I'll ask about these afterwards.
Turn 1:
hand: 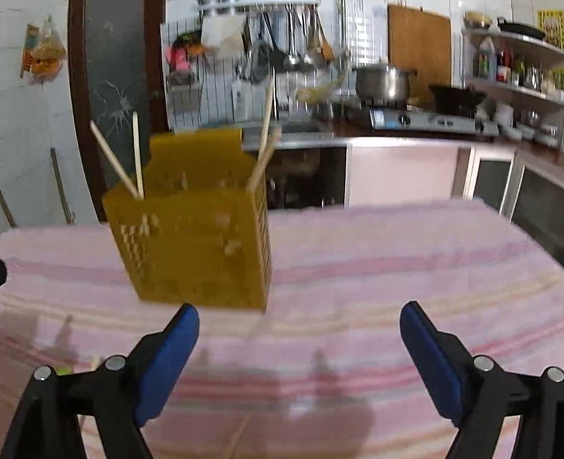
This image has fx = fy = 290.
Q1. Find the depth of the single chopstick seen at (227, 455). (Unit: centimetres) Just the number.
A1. 15

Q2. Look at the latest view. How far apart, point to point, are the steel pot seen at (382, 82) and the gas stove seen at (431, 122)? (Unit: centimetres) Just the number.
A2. 26

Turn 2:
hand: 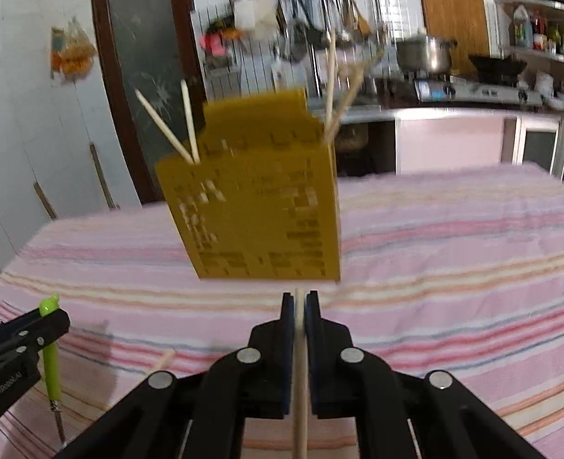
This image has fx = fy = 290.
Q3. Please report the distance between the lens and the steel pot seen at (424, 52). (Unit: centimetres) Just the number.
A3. 88

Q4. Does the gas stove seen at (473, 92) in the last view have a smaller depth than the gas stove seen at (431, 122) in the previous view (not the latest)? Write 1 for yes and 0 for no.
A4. 1

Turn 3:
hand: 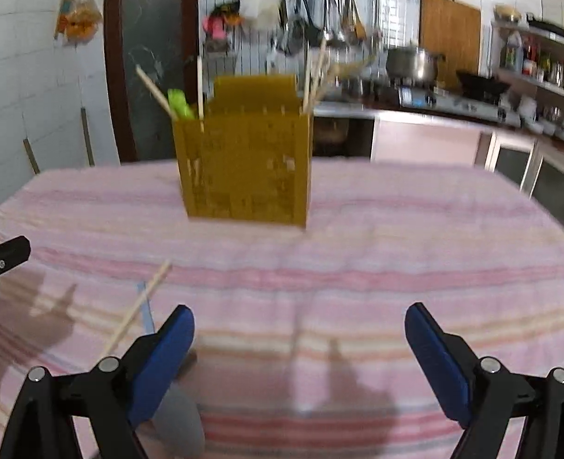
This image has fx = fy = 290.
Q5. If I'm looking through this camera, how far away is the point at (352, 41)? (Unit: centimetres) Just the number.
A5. 122

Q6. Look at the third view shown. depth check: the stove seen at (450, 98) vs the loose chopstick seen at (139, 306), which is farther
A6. stove

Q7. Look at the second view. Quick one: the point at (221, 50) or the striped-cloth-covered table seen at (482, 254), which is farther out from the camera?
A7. point at (221, 50)

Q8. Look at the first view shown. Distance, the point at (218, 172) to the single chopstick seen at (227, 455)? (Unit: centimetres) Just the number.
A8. 26

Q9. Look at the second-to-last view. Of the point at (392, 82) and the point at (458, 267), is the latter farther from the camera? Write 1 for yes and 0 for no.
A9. 0

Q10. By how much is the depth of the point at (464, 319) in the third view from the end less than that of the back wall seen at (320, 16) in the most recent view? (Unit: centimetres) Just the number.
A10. 91

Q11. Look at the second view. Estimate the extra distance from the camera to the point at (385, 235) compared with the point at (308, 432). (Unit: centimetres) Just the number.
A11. 15

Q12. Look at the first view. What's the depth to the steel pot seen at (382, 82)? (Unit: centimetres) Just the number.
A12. 103

